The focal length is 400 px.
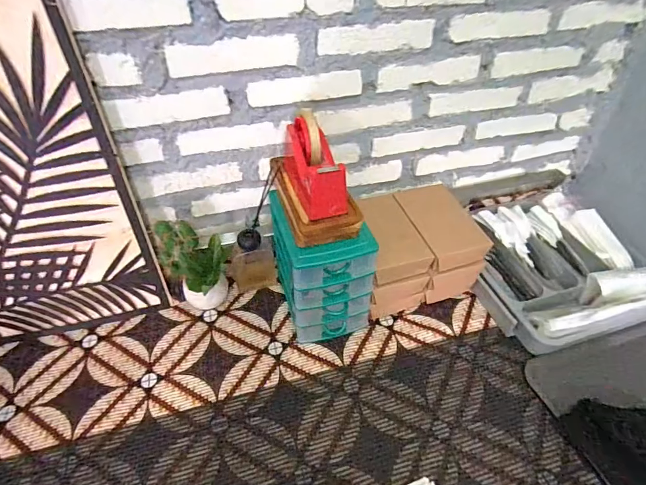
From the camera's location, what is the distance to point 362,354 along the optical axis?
70.2 cm

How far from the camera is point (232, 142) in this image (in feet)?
2.219

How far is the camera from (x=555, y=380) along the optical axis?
646mm

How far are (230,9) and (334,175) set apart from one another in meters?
0.266

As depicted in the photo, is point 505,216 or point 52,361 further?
point 505,216

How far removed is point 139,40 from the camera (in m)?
0.540

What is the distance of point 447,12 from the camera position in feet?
2.098

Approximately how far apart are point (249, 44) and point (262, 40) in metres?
0.021

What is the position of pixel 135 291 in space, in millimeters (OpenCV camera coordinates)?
(-351, 93, 748)

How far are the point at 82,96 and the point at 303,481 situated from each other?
60.2 cm

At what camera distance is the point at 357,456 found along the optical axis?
574 millimetres

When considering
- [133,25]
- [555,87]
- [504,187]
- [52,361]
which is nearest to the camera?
[133,25]

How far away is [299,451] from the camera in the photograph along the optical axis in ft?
1.914

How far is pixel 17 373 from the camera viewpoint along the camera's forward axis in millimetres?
691

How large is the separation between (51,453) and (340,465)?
426 millimetres

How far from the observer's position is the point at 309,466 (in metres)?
0.568

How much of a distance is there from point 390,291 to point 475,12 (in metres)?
0.495

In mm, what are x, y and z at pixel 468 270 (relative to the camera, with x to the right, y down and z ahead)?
(278, 53, 759)

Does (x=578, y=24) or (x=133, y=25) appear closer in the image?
(x=133, y=25)

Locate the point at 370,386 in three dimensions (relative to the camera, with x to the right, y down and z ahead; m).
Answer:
(0.078, 0.236, 0.654)

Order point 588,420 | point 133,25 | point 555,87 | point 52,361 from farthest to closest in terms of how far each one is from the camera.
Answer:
point 555,87 → point 52,361 → point 588,420 → point 133,25

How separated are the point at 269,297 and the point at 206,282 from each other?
0.422 feet
